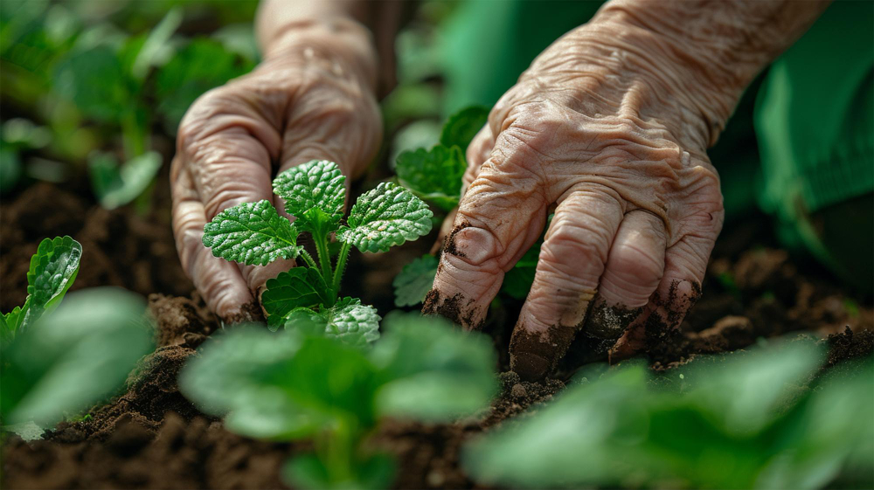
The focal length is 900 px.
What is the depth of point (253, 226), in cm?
30.6
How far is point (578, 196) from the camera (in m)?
0.305
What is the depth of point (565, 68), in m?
0.347
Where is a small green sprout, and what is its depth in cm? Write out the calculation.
Location: (322, 221)
Endpoints: (213, 254), (430, 226)
Apparent size = sqrt((430 - 213)^2 + (254 - 226)^2) = 219 px
Real size: about 7.5 cm
Depth = focal length * real size / apparent size = 900 * 7.5 / 219 = 30.8 cm
